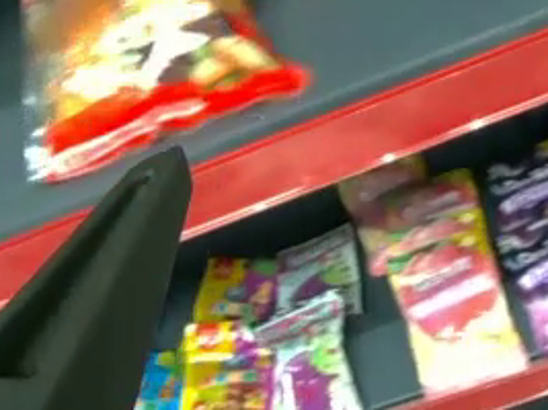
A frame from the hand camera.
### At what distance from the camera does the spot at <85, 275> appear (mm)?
Its depth is about 101 mm.

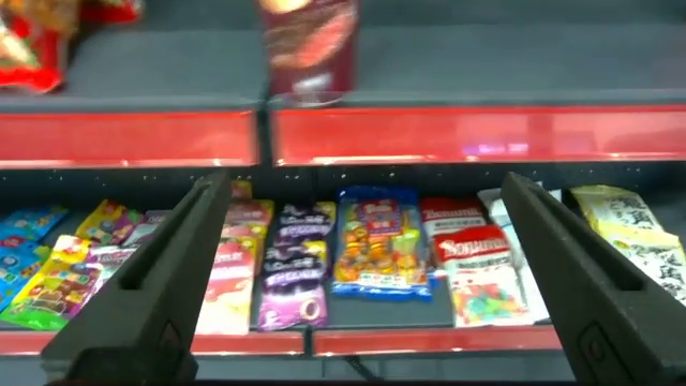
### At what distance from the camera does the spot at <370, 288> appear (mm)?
Its depth is about 574 mm.

